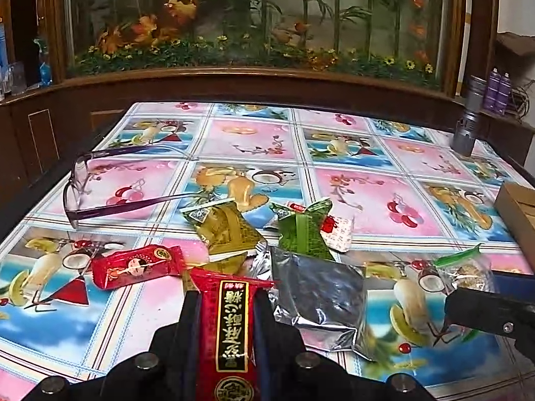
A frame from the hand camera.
Pretend the robot grabs the green packet at (300, 230) and brings it to the red packet at (127, 267). Does the gripper carry it left or right in the frame? -> left
Is the red packet at (127, 267) too wide to fit between gripper fingers that open to 1 centimetre? Return a boolean. -> True
